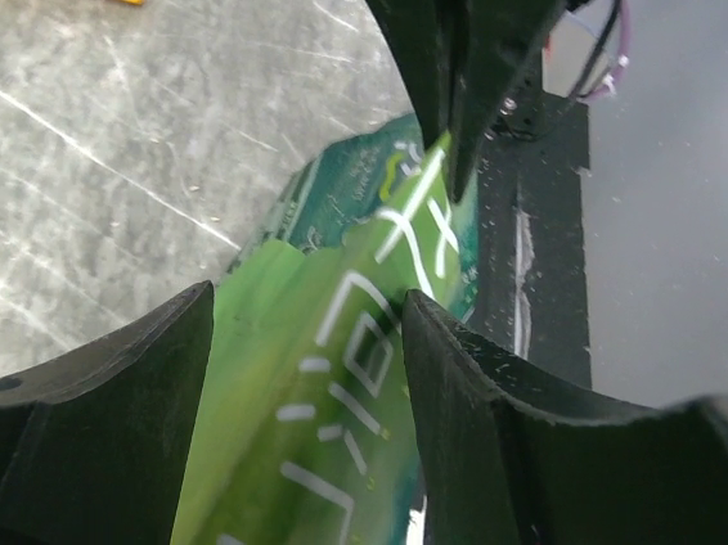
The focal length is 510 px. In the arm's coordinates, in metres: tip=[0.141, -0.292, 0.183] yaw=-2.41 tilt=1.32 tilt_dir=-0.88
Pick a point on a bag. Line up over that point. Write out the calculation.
Bag: pixel (317, 391)
Spot straight below the gripper: (307, 299)
Offset right in the image ≈ 0.003 m
Offset up in the image ≈ -0.028 m
Image right, in the arm's axes = (cos(yaw), sin(yaw)) = (cos(-2.41), sin(-2.41)) = (-0.744, -0.668)
Image up, in the arm's axes = (-sin(yaw), cos(yaw)) = (0.668, -0.744)
Move = offset right × image right + offset up × image up = 0.003 × (-0.744, -0.668) + (-0.028) × (0.668, -0.744) = (-0.021, 0.019) m
Goal = tip + move = (0.141, -0.292) + (-0.021, 0.019) = (0.120, -0.273) m
Distance to move = √((-0.021)² + 0.019²) = 0.028 m
Already lined up (within 0.02 m)? 0.028 ≥ 0.02, so no
